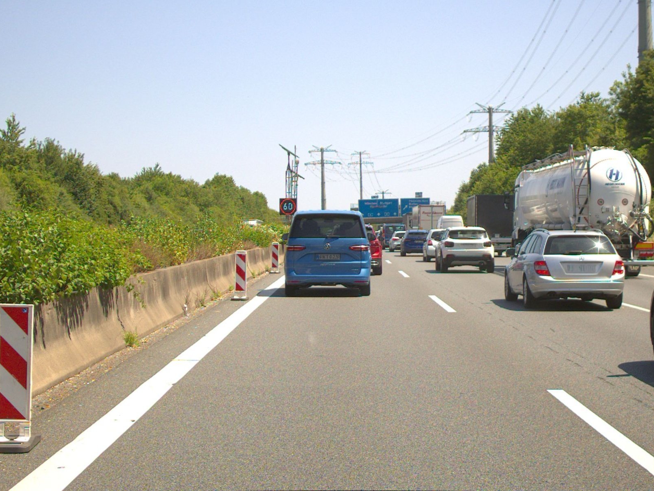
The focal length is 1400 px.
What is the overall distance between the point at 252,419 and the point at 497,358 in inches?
217

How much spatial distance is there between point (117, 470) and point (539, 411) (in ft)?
14.2

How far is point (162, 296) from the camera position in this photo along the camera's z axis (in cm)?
2091

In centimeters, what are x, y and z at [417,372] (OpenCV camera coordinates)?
(94, 131, 1463)

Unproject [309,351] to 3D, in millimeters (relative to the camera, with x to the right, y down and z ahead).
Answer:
(-210, 1279, 17035)

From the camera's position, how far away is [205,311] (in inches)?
968

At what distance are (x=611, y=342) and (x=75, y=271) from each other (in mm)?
7516

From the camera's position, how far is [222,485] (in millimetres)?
8310

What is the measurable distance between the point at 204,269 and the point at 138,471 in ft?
59.1

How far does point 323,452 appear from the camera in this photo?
31.4 ft

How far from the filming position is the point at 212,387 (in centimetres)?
1312

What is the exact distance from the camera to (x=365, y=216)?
98.4 ft

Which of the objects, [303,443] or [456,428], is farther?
[456,428]

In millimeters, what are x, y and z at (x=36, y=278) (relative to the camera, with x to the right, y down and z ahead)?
(-2496, 284, 12075)

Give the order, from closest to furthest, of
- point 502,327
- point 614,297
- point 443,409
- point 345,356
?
point 443,409 → point 345,356 → point 502,327 → point 614,297

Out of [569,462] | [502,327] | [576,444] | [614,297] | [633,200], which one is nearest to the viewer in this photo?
[569,462]

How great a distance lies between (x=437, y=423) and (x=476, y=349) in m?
6.44

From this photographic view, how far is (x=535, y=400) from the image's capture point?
12298mm

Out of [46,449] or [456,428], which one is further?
[456,428]

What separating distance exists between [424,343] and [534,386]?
4.81 meters

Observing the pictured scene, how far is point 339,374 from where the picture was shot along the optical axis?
14293mm

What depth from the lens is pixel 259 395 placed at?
41.4ft

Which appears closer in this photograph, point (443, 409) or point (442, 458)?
point (442, 458)
